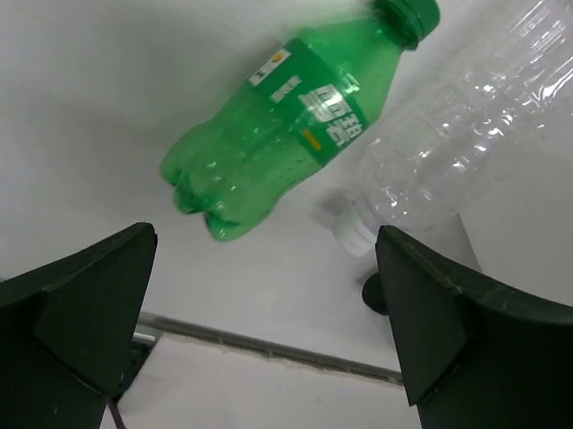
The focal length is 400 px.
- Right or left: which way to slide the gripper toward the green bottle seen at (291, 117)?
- Right
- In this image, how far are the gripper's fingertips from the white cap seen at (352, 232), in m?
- About 0.112 m
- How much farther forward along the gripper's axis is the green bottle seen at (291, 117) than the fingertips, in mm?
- About 60 mm
